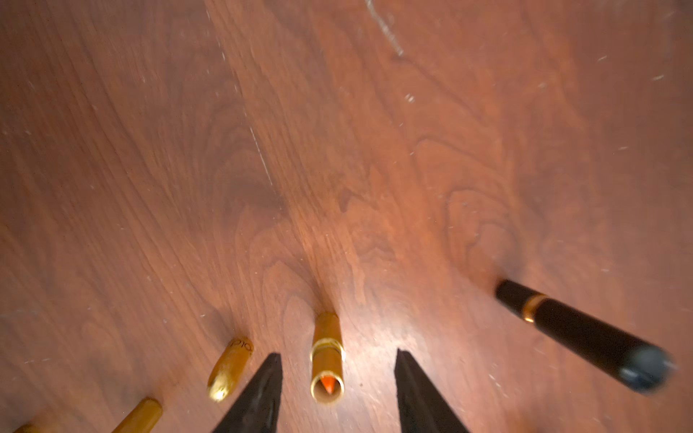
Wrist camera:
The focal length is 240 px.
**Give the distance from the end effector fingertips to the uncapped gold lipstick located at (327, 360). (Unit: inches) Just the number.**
1.5

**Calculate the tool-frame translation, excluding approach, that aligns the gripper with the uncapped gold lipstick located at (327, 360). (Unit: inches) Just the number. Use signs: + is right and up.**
[-0.3, -1.2]

